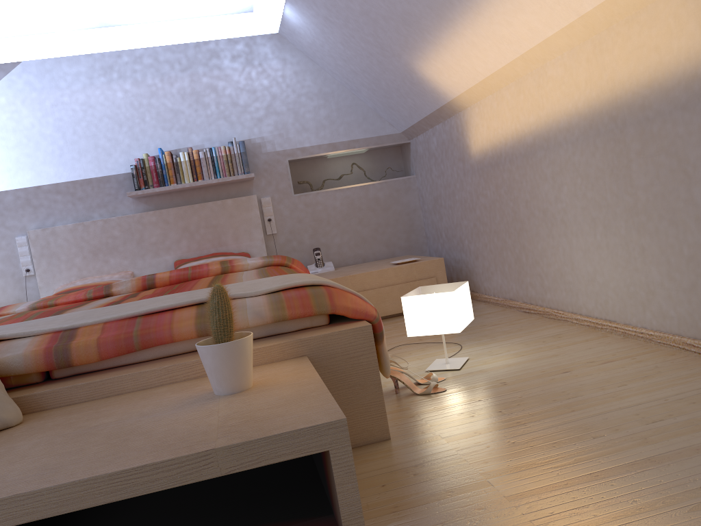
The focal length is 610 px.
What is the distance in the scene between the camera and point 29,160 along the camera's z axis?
441cm

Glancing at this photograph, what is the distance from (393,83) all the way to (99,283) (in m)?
2.46

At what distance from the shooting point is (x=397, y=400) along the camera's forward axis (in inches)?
87.4

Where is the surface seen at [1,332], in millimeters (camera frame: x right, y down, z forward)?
(-1104, 219, 1917)

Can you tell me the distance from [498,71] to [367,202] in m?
1.94

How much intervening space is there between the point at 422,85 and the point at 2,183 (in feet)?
10.1

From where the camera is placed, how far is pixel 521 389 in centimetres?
210

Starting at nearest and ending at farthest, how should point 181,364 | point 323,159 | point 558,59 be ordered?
point 181,364 < point 558,59 < point 323,159

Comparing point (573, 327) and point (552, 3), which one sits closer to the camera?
point (552, 3)

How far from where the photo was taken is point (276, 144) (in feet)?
15.6

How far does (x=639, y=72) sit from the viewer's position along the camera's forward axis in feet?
7.27

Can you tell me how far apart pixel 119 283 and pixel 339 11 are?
209 cm

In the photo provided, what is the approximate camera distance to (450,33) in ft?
10.2

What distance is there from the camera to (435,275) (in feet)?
13.3

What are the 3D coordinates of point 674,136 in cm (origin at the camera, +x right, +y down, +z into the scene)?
(112, -44, 210)

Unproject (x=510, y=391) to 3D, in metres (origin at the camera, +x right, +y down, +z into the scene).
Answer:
(0.55, 0.44, 2.10)

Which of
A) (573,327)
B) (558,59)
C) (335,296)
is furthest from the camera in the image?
(573,327)

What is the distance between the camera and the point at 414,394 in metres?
2.26

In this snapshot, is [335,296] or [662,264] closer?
[335,296]

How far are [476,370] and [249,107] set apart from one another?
121 inches

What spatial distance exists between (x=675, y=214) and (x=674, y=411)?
31.4 inches

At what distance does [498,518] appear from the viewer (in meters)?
1.29

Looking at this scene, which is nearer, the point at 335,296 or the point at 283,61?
the point at 335,296
